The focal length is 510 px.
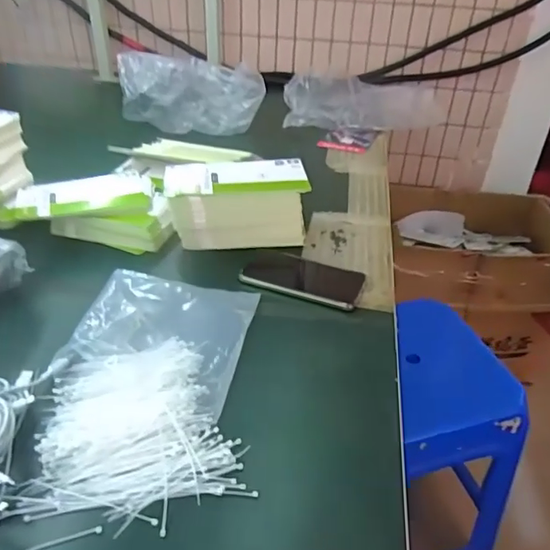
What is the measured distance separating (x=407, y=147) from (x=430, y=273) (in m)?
0.364

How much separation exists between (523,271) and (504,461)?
56.6 centimetres

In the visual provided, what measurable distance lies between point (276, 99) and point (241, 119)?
0.543ft

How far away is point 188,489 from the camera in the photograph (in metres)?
0.446

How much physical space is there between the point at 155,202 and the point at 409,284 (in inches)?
31.41

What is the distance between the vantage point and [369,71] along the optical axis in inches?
50.67

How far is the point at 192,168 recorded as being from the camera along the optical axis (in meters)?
0.732

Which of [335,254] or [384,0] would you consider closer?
[335,254]

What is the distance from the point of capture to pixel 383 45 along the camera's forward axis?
4.103 ft

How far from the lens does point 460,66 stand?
1.270 metres

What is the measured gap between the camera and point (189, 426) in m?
0.490

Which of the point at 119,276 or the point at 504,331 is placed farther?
the point at 504,331

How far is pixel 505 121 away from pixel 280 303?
3.352 ft

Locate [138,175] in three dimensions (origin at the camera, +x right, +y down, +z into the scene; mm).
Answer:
(-215, -156, 805)

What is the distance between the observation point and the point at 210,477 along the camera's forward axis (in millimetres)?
456

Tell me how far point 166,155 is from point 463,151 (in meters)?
0.903

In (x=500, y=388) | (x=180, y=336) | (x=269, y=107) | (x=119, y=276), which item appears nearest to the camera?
(x=180, y=336)

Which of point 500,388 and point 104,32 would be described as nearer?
point 500,388

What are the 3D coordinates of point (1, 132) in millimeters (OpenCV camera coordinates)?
(-364, -190, 682)

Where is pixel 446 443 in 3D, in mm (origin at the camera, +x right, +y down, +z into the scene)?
(257, 253, 766)

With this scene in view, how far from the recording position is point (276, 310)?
0.644m

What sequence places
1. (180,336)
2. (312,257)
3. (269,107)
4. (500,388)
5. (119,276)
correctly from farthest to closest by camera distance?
(269,107), (500,388), (312,257), (119,276), (180,336)

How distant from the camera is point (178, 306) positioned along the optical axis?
637 millimetres
